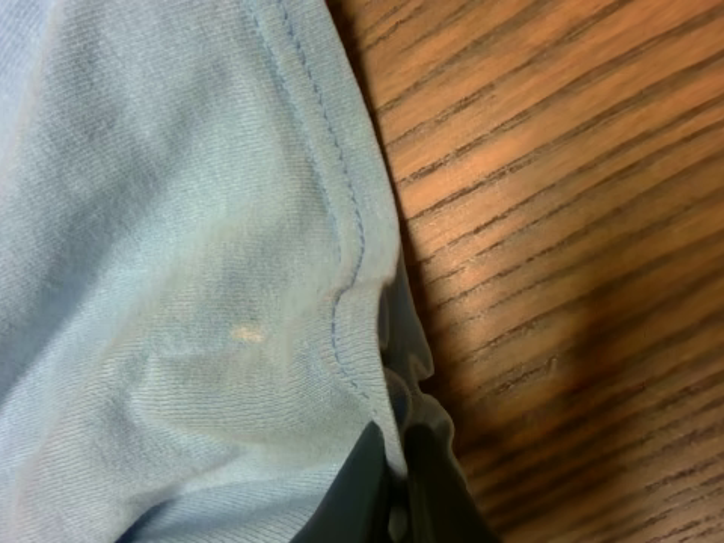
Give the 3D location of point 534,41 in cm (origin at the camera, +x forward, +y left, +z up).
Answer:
(10.0, -3.7, 4.9)

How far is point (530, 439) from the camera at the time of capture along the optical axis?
0.102 metres

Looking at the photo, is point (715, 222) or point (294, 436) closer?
point (715, 222)

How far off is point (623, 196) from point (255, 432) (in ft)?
0.314

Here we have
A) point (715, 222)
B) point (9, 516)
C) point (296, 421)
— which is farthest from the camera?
point (9, 516)

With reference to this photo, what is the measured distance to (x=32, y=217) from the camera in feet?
0.414

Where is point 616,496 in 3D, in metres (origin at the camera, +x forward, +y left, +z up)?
(0.097, -0.052, -0.046)

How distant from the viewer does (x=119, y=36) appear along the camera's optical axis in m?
0.118

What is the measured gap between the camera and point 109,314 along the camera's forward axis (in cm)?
13.1

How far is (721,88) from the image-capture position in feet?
0.292

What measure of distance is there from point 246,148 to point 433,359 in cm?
6.5

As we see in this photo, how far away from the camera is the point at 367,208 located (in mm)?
111

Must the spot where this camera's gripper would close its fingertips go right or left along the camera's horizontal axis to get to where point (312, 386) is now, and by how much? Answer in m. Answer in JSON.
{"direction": "left", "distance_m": 0.018}

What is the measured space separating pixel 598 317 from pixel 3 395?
158 millimetres

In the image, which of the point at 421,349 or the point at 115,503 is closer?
the point at 421,349

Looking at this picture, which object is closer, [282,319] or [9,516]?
[282,319]

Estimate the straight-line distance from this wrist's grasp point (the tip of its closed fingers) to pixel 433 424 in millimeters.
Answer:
13

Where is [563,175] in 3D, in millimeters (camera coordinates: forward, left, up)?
(99, -42, 20)

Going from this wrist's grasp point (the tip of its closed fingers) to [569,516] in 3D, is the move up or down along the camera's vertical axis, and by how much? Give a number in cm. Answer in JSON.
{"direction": "down", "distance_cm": 1.7}

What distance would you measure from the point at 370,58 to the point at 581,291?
70 millimetres

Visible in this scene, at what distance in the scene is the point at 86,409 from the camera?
0.129 m

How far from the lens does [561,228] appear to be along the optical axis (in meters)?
0.099

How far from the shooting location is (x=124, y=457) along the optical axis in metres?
0.126

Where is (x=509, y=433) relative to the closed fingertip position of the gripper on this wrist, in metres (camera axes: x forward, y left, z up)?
(0.009, -0.025, -0.001)

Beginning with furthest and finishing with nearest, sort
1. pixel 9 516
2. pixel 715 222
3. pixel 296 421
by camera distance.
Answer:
pixel 9 516 → pixel 296 421 → pixel 715 222

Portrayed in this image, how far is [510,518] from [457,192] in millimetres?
72

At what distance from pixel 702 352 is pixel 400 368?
0.199ft
